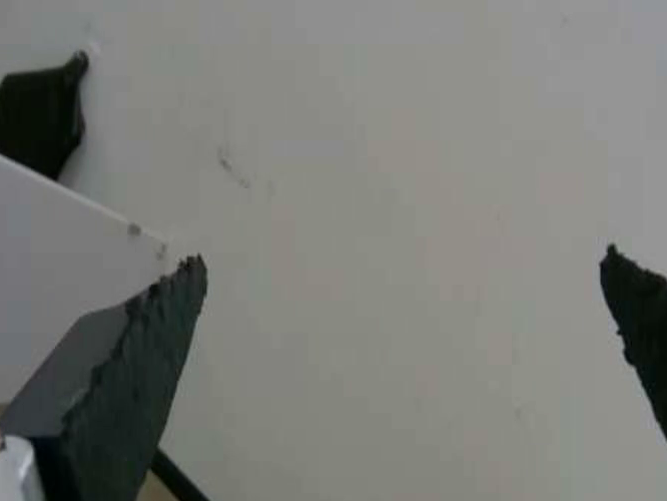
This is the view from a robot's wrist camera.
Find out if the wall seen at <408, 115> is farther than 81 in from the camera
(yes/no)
no
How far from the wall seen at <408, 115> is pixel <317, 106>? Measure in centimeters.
25.0
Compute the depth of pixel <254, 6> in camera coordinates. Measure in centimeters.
143.3
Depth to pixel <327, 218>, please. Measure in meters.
1.333
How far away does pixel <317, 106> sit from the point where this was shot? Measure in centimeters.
136.9
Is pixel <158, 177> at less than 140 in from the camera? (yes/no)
yes
